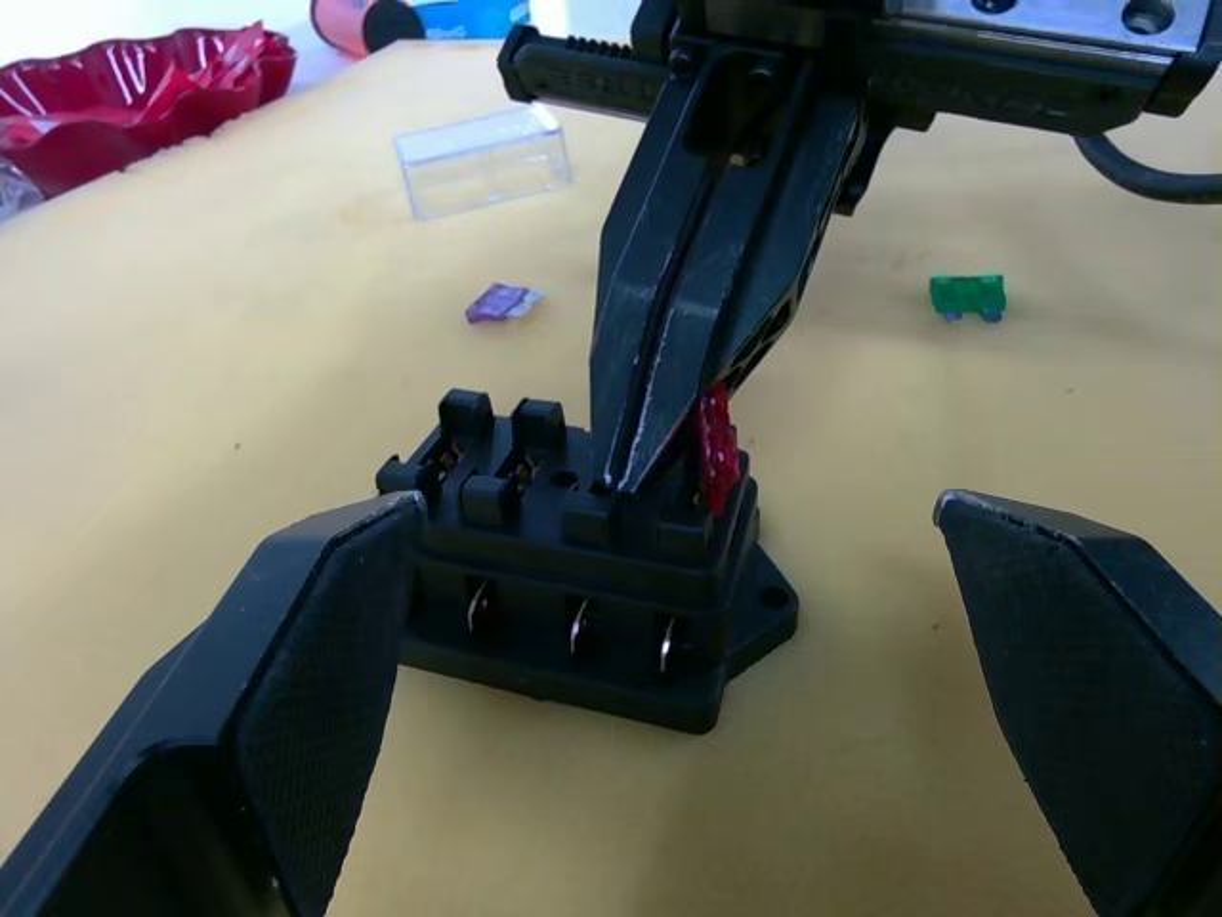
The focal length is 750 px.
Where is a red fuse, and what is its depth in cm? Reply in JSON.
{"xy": [718, 449], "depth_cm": 11.6}
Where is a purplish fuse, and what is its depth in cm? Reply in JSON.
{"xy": [499, 300], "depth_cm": 23.9}
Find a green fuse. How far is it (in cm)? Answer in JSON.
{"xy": [967, 297], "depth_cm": 20.6}
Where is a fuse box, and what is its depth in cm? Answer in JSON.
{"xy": [583, 570], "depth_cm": 12.2}
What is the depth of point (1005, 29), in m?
0.111
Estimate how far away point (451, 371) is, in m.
0.215
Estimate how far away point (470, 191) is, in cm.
31.2
